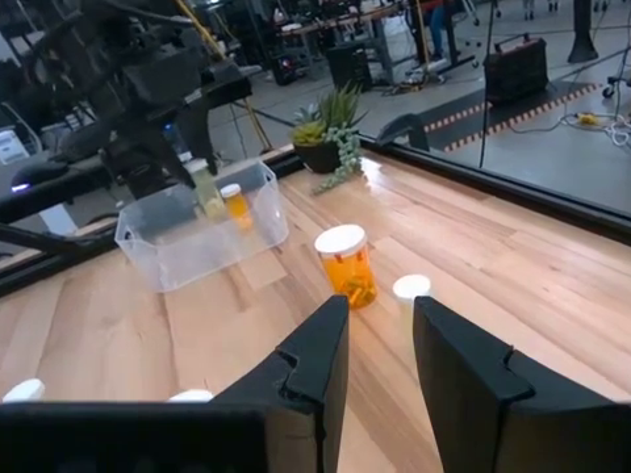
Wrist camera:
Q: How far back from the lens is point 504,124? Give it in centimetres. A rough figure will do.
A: Around 300 centimetres.
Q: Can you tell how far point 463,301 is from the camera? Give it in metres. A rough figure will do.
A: Roughly 0.36 metres from the viewpoint.
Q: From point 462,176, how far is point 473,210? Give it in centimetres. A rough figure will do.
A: roughly 8 centimetres
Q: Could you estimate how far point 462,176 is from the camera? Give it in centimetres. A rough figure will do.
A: Close to 55 centimetres.
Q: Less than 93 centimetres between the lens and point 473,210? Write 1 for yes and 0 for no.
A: 1
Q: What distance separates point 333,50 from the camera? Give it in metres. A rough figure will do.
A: Its depth is about 4.35 metres.
